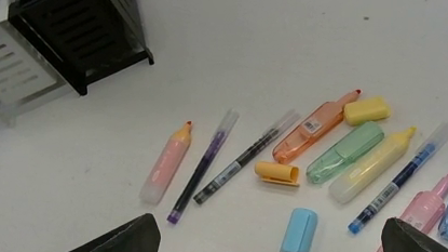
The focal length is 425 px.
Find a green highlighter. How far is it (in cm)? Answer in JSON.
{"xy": [343, 152], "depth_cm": 40.6}
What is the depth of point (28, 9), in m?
0.458
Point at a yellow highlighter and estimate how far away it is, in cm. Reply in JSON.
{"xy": [373, 166], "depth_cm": 39.1}
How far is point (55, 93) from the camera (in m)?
0.569
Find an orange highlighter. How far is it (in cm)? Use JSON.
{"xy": [314, 130], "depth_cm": 42.6}
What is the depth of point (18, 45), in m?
0.489
